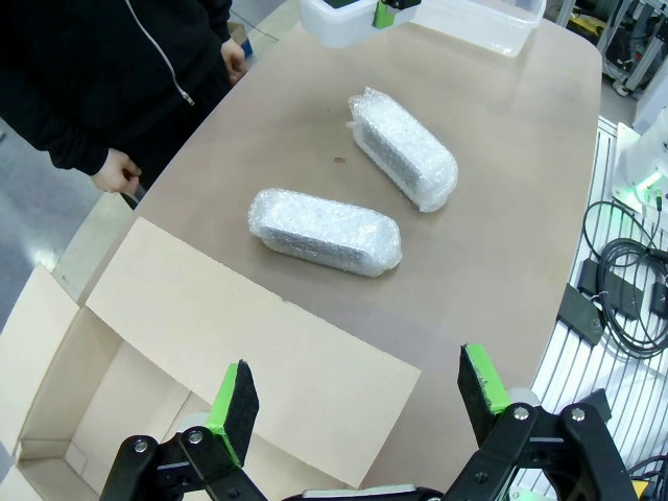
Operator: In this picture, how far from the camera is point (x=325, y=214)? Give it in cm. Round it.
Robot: 41
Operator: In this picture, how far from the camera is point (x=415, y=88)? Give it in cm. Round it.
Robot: 56
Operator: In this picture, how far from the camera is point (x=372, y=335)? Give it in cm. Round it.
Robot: 44
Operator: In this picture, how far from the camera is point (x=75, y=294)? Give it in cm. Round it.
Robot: 141
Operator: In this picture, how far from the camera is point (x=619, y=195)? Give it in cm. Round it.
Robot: 62
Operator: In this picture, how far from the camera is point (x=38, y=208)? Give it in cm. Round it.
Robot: 155
